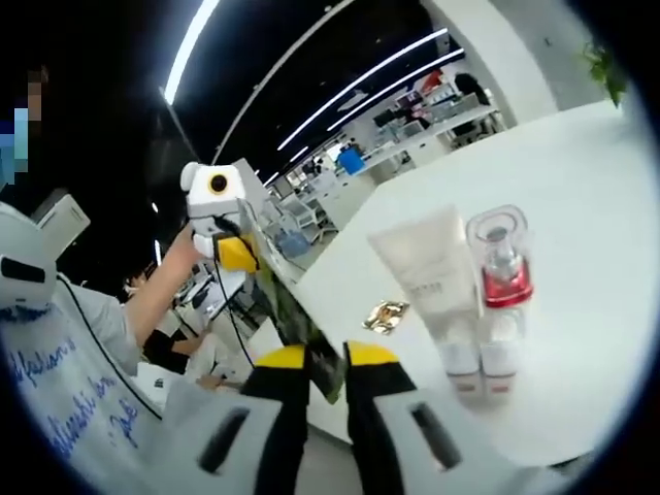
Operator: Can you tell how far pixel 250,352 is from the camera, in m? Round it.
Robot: 0.48
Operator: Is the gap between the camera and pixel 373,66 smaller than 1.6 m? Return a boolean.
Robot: false
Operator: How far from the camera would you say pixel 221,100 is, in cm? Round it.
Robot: 219
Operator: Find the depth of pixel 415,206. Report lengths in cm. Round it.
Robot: 63
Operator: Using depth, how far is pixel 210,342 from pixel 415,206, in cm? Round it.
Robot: 153
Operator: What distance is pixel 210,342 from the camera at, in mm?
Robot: 1285
